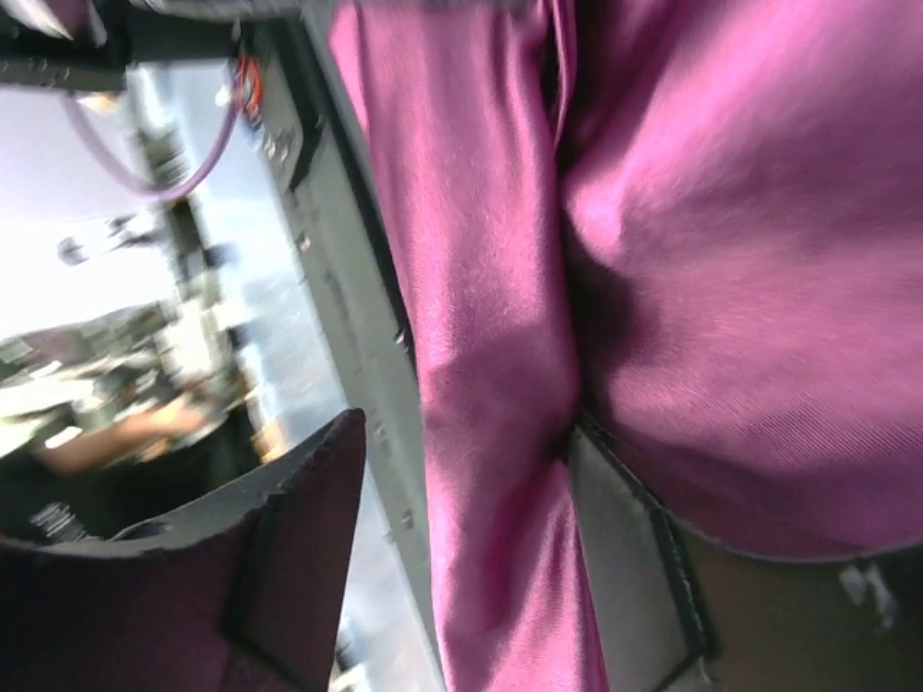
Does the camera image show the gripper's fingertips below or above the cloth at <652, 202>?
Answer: In the camera image, the gripper's fingertips are below the cloth at <652, 202>.
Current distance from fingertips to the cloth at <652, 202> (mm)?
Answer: 74 millimetres, roughly.
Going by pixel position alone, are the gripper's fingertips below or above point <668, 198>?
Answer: The gripper's fingertips appear below point <668, 198> in the picture.
